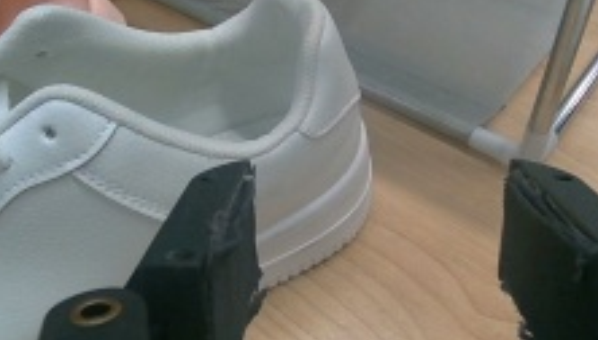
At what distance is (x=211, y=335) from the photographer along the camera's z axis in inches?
2.91

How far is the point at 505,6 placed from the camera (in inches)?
14.48

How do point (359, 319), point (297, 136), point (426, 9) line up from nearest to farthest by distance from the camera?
point (297, 136) → point (359, 319) → point (426, 9)

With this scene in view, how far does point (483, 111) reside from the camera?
0.993ft

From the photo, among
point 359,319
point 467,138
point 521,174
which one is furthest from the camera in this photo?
point 467,138

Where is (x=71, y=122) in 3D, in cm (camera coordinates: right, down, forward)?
(-6.5, -1.3, 17.0)

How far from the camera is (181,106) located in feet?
0.811

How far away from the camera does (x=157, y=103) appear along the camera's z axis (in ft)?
0.786

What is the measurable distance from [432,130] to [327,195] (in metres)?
0.099

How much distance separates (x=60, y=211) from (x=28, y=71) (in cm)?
5.8

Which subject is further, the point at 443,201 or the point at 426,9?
the point at 426,9

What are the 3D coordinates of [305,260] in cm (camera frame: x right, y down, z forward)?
(0.3, 3.7, 23.9)

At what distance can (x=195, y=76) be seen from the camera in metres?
0.241

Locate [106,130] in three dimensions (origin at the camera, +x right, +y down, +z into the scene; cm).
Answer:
(-5.5, -1.1, 17.3)

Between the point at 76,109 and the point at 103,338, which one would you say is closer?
the point at 103,338

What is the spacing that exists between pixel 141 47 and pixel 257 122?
0.193 ft

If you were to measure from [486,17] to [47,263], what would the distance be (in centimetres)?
29.2

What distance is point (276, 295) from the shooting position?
241 millimetres

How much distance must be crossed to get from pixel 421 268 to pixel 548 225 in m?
0.165

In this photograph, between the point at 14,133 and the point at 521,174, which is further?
the point at 14,133

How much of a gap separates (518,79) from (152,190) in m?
0.223

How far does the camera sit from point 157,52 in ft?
0.743

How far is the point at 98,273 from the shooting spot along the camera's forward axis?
0.186 m
